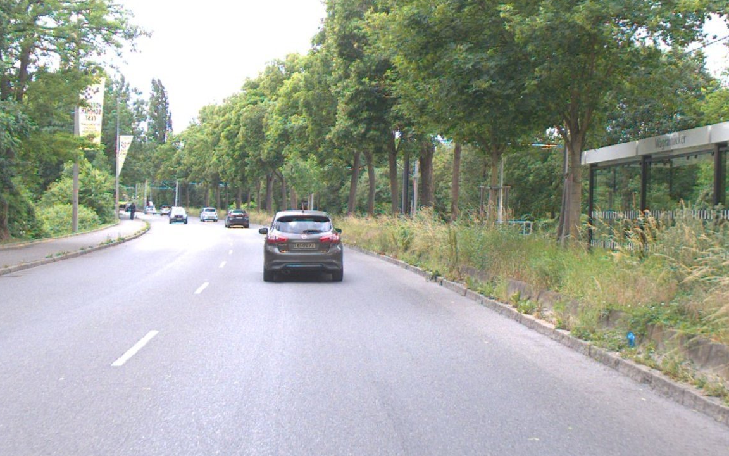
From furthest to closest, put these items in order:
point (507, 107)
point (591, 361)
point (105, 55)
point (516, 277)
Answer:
point (105, 55), point (507, 107), point (516, 277), point (591, 361)

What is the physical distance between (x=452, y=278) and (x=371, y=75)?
63.3ft

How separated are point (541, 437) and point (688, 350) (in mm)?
2666

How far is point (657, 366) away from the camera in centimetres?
935

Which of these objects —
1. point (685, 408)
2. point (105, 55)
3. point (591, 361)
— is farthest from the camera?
point (105, 55)

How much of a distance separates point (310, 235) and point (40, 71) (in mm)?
22809

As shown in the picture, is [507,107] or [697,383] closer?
[697,383]

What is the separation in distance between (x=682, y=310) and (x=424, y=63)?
35.5 ft

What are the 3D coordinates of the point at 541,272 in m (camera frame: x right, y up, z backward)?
(2.72, -0.65, -15.71)

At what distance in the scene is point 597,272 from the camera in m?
13.3

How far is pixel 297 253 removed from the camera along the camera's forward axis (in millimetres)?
21527

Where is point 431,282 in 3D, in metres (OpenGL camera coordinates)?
(1.46, -1.12, -22.35)

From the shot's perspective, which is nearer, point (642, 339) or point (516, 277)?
point (642, 339)

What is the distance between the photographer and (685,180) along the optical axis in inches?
2112

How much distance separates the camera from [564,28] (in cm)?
1657

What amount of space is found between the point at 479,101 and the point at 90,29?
22810mm

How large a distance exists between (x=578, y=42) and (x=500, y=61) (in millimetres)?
1484

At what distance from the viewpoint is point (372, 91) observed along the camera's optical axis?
3813 centimetres

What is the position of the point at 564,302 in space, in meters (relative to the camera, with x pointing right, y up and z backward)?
(2.71, -0.96, -13.91)

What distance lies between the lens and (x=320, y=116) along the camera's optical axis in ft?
159

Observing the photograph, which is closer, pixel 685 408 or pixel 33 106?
pixel 685 408

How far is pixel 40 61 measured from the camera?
4176 centimetres

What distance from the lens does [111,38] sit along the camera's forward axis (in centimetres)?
3887
